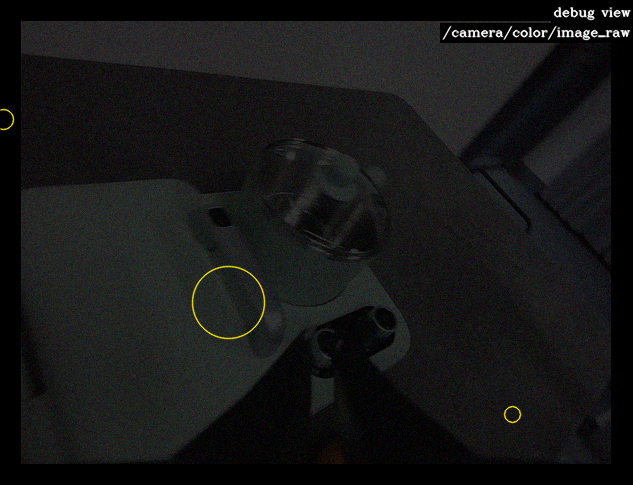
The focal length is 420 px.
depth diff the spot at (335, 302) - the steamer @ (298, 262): 75 mm
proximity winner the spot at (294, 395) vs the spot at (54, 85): the spot at (294, 395)
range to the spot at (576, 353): 721 mm
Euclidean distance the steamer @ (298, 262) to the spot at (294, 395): 296 mm
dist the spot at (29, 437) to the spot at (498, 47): 1320 mm
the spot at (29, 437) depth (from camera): 246 mm
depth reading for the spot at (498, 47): 1176 mm
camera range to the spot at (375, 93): 1027 mm
